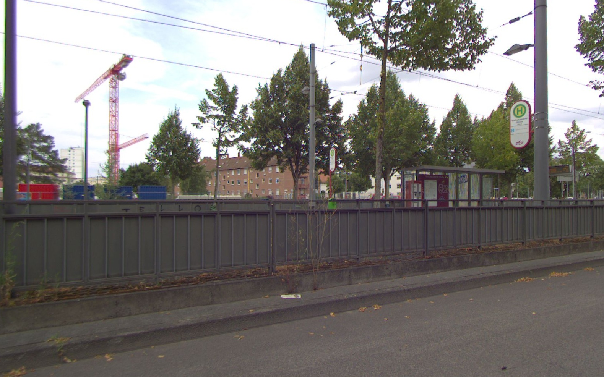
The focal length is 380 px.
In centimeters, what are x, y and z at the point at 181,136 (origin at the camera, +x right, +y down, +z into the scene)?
(-864, -355, 2758)

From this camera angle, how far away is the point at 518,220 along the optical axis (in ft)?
25.1

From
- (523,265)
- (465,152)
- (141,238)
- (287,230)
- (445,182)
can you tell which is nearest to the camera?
(141,238)

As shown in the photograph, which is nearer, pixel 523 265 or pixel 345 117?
pixel 523 265

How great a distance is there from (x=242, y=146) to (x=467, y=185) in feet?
57.9

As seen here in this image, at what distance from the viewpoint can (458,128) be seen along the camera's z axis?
1518 inches

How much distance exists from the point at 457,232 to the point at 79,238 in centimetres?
586

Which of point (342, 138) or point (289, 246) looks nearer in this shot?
point (289, 246)

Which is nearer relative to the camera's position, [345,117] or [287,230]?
[287,230]

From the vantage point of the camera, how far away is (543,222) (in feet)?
26.7

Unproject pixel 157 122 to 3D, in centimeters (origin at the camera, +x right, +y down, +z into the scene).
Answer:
(-1028, -456, 2752)

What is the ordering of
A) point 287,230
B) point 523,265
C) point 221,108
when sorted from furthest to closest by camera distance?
point 221,108
point 523,265
point 287,230

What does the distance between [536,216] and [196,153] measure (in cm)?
2444

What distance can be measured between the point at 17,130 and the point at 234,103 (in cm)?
1452

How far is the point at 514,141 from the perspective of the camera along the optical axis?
9.36 m

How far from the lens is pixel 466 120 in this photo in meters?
38.9

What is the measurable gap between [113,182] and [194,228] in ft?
114

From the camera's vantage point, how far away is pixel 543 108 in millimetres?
8770

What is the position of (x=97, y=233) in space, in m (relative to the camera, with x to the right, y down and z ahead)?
(-2.21, 0.47, 4.19)

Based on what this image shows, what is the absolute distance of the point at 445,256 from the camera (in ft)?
21.1

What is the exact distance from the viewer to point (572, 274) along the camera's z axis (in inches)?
256

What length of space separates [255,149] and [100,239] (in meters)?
26.6

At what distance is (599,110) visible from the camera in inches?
478
